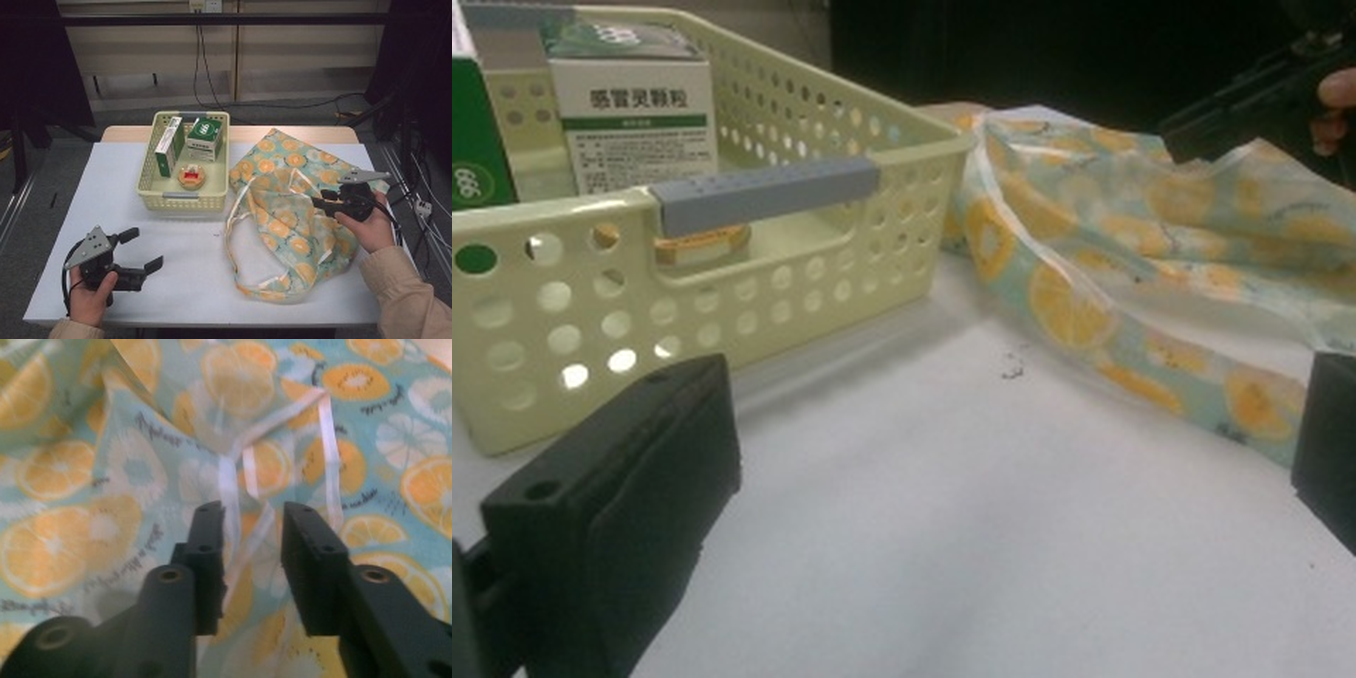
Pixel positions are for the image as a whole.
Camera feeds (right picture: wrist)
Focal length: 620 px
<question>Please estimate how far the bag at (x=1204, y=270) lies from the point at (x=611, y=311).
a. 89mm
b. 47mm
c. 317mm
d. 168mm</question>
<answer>c.</answer>
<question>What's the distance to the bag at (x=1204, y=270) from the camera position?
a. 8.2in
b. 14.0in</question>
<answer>b.</answer>
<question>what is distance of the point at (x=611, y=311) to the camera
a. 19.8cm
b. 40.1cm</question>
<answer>a.</answer>
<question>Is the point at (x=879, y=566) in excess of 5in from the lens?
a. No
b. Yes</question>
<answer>b.</answer>
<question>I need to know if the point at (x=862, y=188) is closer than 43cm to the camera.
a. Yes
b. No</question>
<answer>a.</answer>
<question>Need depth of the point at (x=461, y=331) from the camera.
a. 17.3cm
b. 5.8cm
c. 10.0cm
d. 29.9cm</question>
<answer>a.</answer>
